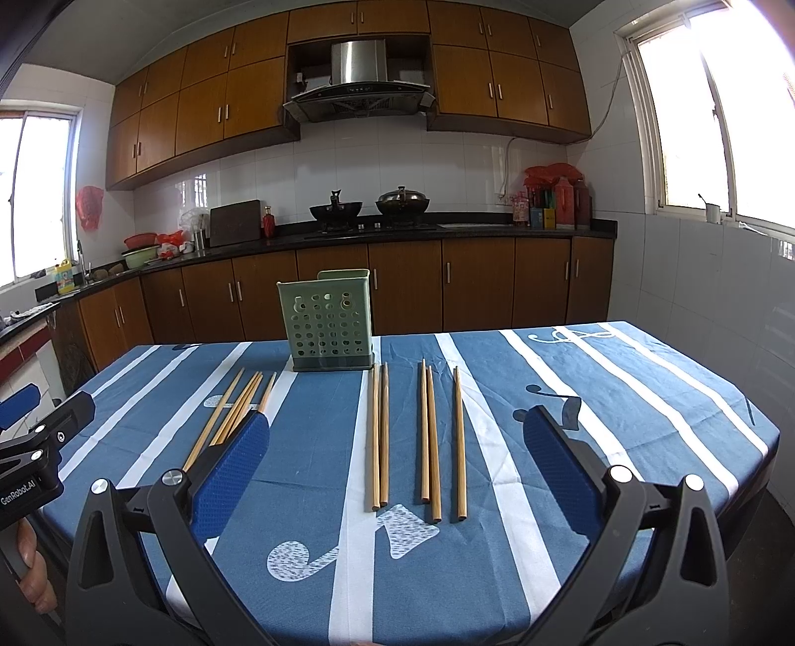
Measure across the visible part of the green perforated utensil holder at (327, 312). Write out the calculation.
Actual span ≈ 13.1 cm
Edges: (284, 322), (370, 318)
Apparent span = sqrt((370 - 284)^2 + (322 - 318)^2) = 86 px
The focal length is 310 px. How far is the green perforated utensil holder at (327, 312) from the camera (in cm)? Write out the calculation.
Distance = focal length * actual span / apparent span = 310 * 13.1 / 86 = 47.2 cm
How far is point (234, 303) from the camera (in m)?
1.586
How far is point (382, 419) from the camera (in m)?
0.347
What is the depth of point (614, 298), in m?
1.658
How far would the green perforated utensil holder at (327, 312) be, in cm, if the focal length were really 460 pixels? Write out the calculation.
Distance = focal length * actual span / apparent span = 460 * 13.1 / 86 = 70.1 cm
